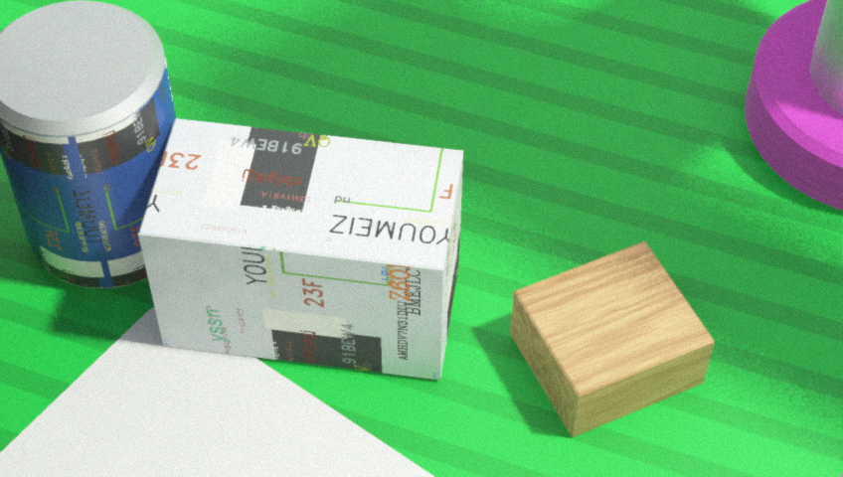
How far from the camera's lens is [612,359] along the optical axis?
0.637m

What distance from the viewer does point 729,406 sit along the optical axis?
0.662 m

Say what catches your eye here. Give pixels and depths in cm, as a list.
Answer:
- box [304, 247]: 61.0 cm
- can [84, 135]: 61.3 cm

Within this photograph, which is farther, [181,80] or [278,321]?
[181,80]

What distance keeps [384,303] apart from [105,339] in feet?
0.438

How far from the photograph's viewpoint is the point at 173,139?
2.111 ft

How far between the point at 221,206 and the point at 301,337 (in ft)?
0.229

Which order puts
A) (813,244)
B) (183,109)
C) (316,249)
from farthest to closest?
(183,109), (813,244), (316,249)

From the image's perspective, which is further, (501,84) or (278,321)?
(501,84)

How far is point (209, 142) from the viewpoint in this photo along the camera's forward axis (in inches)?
25.29

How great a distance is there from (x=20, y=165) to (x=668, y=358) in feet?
0.892

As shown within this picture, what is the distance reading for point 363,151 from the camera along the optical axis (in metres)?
0.640

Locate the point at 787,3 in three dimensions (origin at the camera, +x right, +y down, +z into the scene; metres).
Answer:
(0.187, -0.120, 0.808)

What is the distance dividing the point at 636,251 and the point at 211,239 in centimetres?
18.2

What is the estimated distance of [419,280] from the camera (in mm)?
613

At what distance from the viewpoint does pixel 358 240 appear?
0.612 meters

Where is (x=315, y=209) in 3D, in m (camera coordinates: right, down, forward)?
(-0.042, -0.012, 0.622)

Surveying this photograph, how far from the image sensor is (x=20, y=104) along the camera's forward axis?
24.25 inches
